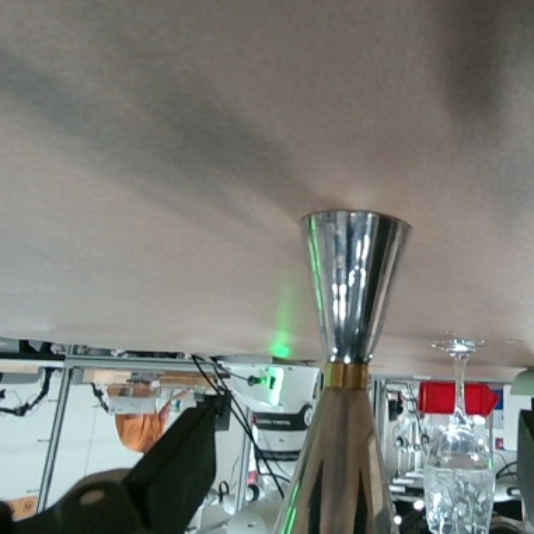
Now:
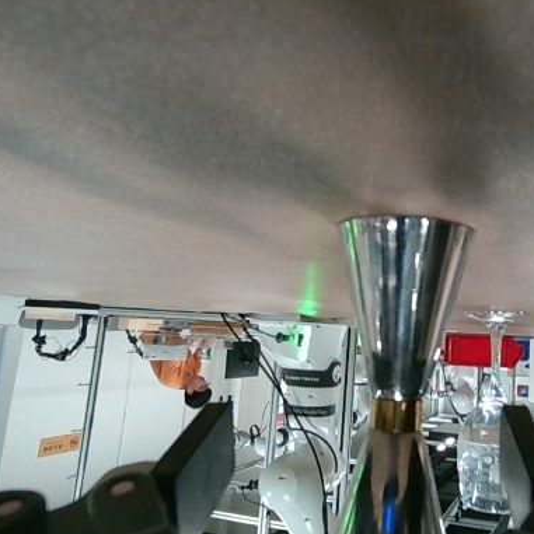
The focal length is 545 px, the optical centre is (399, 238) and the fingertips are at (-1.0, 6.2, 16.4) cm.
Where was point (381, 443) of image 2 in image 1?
[332, 403]
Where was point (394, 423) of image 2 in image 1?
[344, 381]
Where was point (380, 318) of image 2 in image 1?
[333, 294]
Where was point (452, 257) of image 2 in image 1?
[393, 243]
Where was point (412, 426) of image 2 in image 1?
[360, 384]
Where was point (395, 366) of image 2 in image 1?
[345, 333]
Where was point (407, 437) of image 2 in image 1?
[356, 396]
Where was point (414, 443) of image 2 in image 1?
[365, 405]
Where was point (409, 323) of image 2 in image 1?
[357, 296]
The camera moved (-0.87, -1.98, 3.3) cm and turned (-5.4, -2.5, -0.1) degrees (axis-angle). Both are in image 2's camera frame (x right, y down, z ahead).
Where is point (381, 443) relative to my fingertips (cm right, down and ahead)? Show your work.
Match in image 1: (332, 403)
Lens distortion: small
Corrected for the turn = (332, 403) rotated by (5.4, 2.5, 0.1) degrees = (357, 348)
Shift in y = 348 - 443 = -95 px
Pixels from centre = 348 - 238 = 110 px
Depth = (focal length * move down - pixels from centre * move ahead) / shift = (545 * (-1.98) - 110 * 3.3) / (-95) = (-1079.1 - 363) / (-95) = -1442.1 / (-95) = 15.2 cm
Right of the camera = (x - centre x) * depth / focal length = (381 - 399) * 15.2 / 545 = -0.5 cm
Down from the camera = (y - centre y) * depth / focal length = (443 - 238) * 15.2 / 545 = 5.7 cm
From the fingertips = (right, down, depth) - fingertips = (-0.5, 5.7, 15.2) - (-1.0, 6.2, 16.4) = (0.5, -0.5, -1.2) cm
Is that point where the fingertips would close? yes
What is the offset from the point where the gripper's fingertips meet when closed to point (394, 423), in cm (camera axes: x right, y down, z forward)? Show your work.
Match in image 1: (344, 381)
Lens distortion: small
Corrected for the turn = (344, 381) rotated by (5.4, 2.5, 0.1) degrees = (369, 327)
Shift in y = 327 - 423 = -96 px
Pixels from centre = 327 - 238 = 89 px
Depth = (focal length * move down - pixels from centre * move ahead) / shift = (545 * (-1.98) - 89 * 3.3) / (-96) = (-1079.1 - 293.7) / (-96) = -1372.8 / (-96) = 14.3 cm
Right of the camera = (x - centre x) * depth / focal length = (394 - 399) * 14.3 / 545 = -0.1 cm
Down from the camera = (y - centre y) * depth / focal length = (423 - 238) * 14.3 / 545 = 4.9 cm
From the fingertips = (right, down, depth) - fingertips = (-0.1, 4.9, 14.3) - (-1.0, 6.2, 16.4) = (0.9, -1.3, -2.1) cm
Is that point where the fingertips would close? maybe
